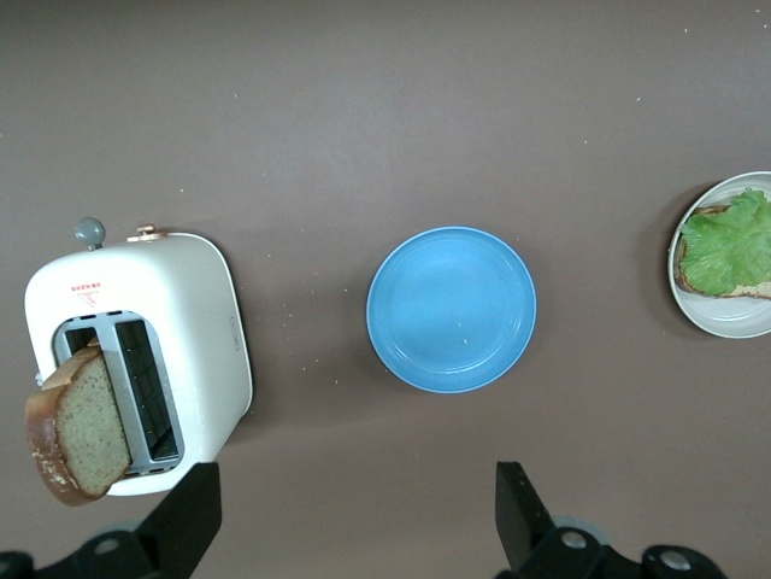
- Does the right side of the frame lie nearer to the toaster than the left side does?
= no
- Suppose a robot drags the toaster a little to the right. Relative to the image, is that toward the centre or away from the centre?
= toward the centre
